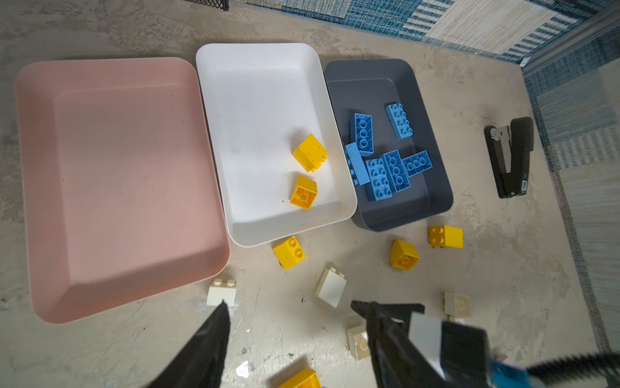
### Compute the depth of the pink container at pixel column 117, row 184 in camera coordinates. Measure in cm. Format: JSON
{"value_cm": 27.6}

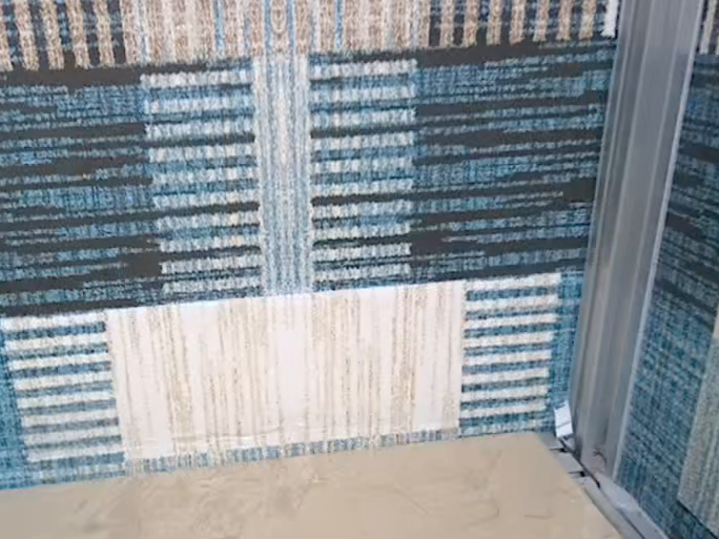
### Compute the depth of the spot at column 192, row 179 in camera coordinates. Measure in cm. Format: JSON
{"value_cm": 46.1}

